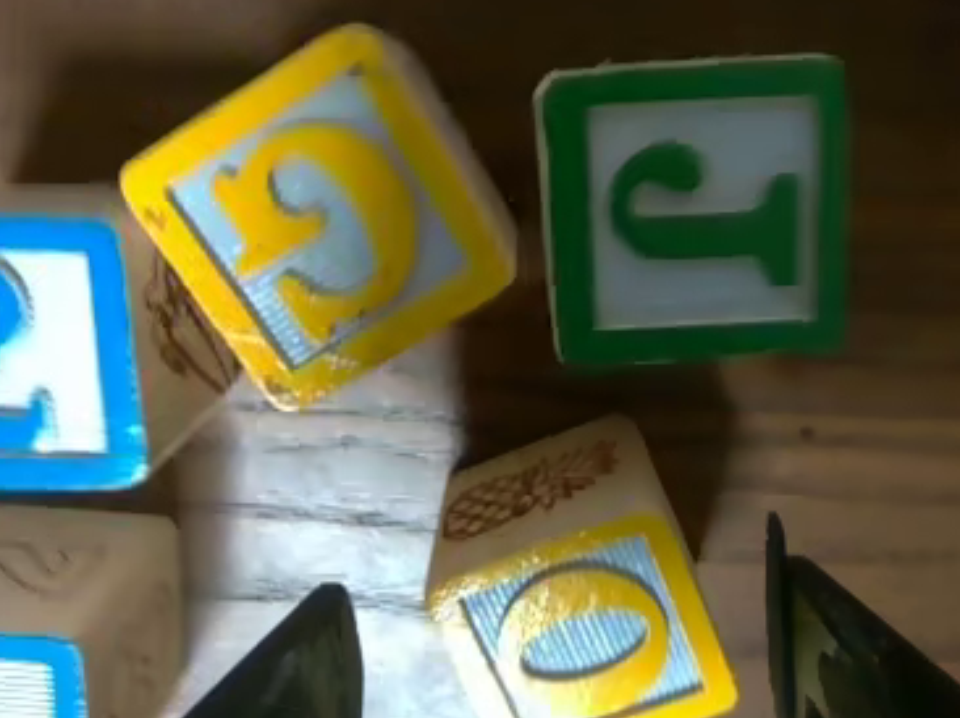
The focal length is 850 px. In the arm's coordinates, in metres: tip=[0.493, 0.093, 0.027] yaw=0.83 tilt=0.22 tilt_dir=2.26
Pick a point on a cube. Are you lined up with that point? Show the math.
Cube: at (565, 601)
Spot straight below the gripper: (540, 636)
Offset right in the image ≈ 0.003 m
Offset up in the image ≈ 0.004 m
Image right, in the arm's axes = (cos(yaw), sin(yaw)) = (cos(0.83), sin(0.83)) = (0.675, 0.738)
Image up, in the arm's axes = (-sin(yaw), cos(yaw)) = (-0.738, 0.675)
Move = offset right × image right + offset up × image up = 0.003 × (0.675, 0.738) + 0.004 × (-0.738, 0.675) = (-0.001, 0.005) m
Target = tip + move = (0.493, 0.093) + (-0.001, 0.005) = (0.492, 0.098) m
Distance to move = √((-0.001)² + 0.005²) = 0.005 m
Lined up (within 0.02 m)? 0.005 < 0.02, so yes
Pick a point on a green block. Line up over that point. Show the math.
Green block: at (693, 150)
Spot straight below the gripper: (540, 636)
Offset right in the image ≈ 0.014 m
Offset up in the image ≈ 0.054 m
Image right, in the arm's axes = (cos(yaw), sin(yaw)) = (cos(0.83), sin(0.83)) = (0.675, 0.738)
Image up, in the arm's axes = (-sin(yaw), cos(yaw)) = (-0.738, 0.675)
Move = offset right × image right + offset up × image up = 0.014 × (0.675, 0.738) + 0.054 × (-0.738, 0.675) = (-0.030, 0.047) m
Target = tip + move = (0.493, 0.093) + (-0.030, 0.047) = (0.463, 0.140) m
Distance to move = √((-0.030)² + 0.047²) = 0.056 m
Lined up before the move (within 0.02 m)? 0.056 ≥ 0.02, so no
